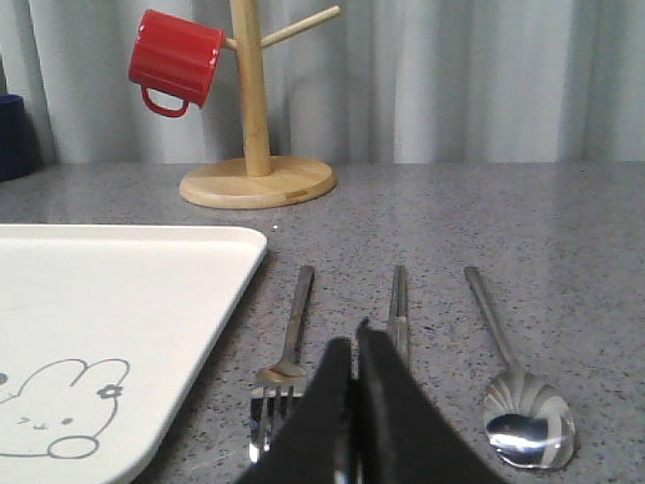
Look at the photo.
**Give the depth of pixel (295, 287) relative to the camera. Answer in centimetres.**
Roughly 39.7 centimetres from the viewpoint.

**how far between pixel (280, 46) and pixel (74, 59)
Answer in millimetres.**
About 229 millimetres apart.

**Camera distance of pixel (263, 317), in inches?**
I'd say 14.2 inches.

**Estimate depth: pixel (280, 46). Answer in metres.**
It's about 0.639 metres away.

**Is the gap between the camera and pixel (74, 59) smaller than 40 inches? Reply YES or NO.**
YES

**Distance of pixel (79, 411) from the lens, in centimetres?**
Estimated at 28.7 centimetres.

